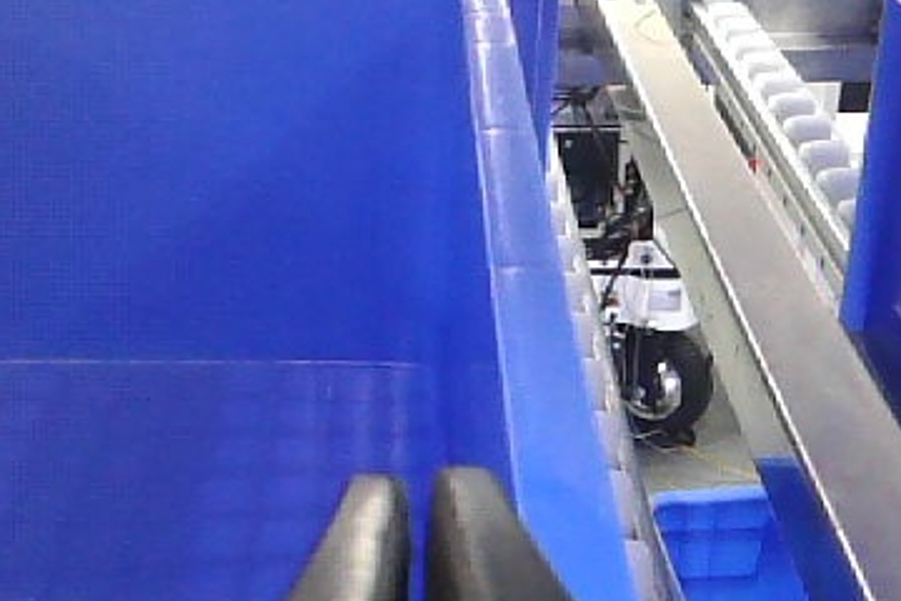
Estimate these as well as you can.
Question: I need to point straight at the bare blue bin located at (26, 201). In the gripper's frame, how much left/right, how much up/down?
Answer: Left 5.5 in, down 3.1 in.

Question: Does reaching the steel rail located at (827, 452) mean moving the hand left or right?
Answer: Right.

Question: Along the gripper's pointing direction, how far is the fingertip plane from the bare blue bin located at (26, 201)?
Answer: 12.9 in.

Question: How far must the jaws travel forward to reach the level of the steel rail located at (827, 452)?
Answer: 9.5 in.

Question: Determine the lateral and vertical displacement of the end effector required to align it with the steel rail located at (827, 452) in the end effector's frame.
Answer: Right 5.2 in, down 5.3 in.

